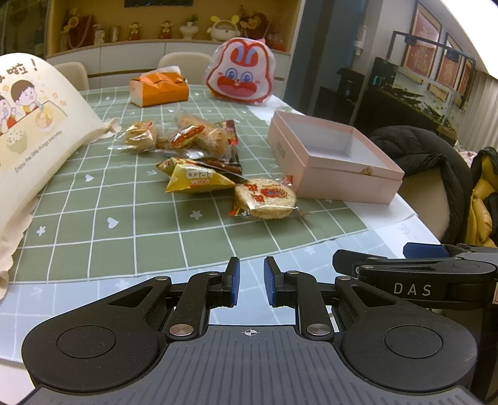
the yellow bread packet at 189,178 real width ... 3.1 centimetres
width of the round rice cracker at 265,198 ... 7.7 centimetres
farther of the yellow bread packet at 189,178 and the pink box ... the pink box
the yellow bread packet at 189,178 major axis length ... 7.0 centimetres
